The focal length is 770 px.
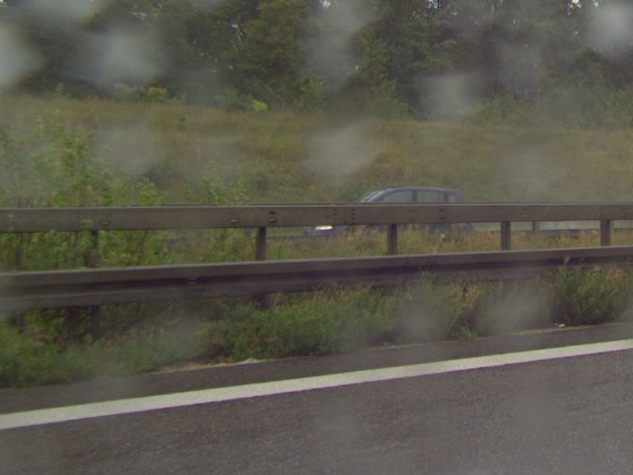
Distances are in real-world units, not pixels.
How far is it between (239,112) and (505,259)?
3218cm

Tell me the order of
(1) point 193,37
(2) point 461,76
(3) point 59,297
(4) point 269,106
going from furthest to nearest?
(2) point 461,76 → (1) point 193,37 → (4) point 269,106 → (3) point 59,297

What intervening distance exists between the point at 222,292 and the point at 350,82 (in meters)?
45.0

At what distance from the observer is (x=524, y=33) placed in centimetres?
6524

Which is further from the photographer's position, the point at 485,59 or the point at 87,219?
the point at 485,59

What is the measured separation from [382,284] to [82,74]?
4405cm

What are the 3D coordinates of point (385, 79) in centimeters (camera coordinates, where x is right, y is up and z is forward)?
(482, 1079, 5454)

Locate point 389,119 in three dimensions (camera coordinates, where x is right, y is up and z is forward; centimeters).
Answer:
(380, 591, 4054)

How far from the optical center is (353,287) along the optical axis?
23.2 ft

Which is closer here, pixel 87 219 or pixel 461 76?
pixel 87 219

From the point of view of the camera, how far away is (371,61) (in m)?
51.2

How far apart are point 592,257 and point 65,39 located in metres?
41.8

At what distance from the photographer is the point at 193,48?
49.7 m

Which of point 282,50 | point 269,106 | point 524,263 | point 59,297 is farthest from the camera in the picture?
point 282,50

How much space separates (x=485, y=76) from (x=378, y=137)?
33022 mm

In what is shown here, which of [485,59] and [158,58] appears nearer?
[158,58]

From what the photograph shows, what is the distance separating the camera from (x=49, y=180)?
673 centimetres

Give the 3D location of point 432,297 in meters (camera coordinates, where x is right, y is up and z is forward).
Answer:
(1.06, -0.53, 7.10)

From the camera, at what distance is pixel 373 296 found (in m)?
7.18

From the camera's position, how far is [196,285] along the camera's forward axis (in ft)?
22.4

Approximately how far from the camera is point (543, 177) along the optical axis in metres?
37.3

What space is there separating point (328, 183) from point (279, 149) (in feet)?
10.6

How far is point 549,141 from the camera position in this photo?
41.6m
